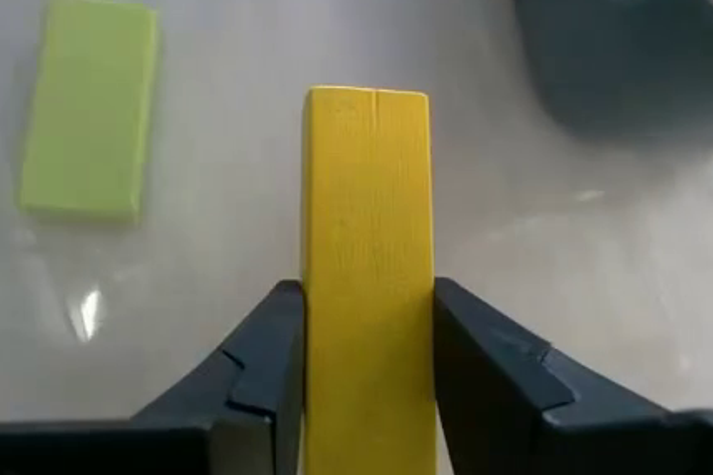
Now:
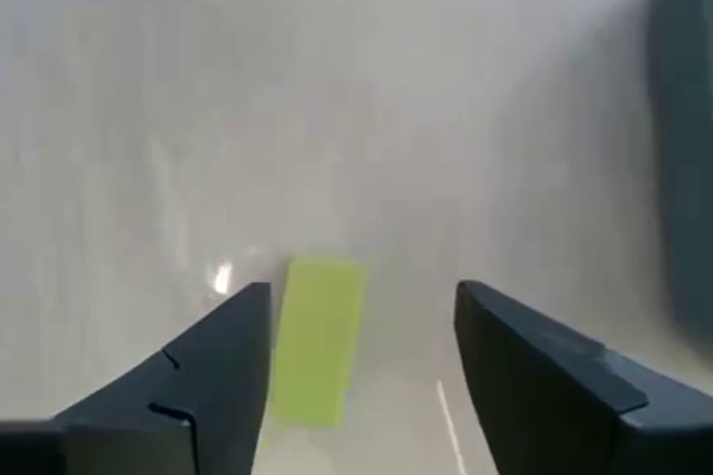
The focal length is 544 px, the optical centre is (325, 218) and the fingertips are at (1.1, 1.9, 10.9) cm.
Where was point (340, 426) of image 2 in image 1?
[140, 226]
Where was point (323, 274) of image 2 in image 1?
[101, 19]
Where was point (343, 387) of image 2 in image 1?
[138, 177]
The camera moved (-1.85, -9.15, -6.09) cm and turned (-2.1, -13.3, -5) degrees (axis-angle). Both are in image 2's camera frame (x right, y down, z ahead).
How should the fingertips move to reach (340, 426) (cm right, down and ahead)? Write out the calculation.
In image 1: (140, 226)
Lens distortion: small
With the camera's turn undone = (140, 226) rotated by (2.1, 13.3, 5) degrees = (273, 196)
Disparity in y = 196 − 426 = -230 px
Pixels from centre = 196 − 218 = -22 px
Depth = (focal length × move down − pixels from centre × move ahead) / disparity = (544 × (-9.15) − (-22) × (-6.09)) / (-230) = (-4977.6 − 133.98) / (-230) = -5111.58 / (-230) = 22.2 cm
Right of the camera = (x − centre x) × depth / focal length = (340 − 325) × 22.2 / 544 = 0.6 cm
Down from the camera = (y − centre y) × depth / focal length = (426 − 218) × 22.2 / 544 = 8.5 cm
From the fingertips = (right, down, depth) − fingertips = (0.6, 8.5, 22.2) − (1.1, 1.9, 10.9) = (-0.5, 6.6, 11.3) cm
Between the fingers? no
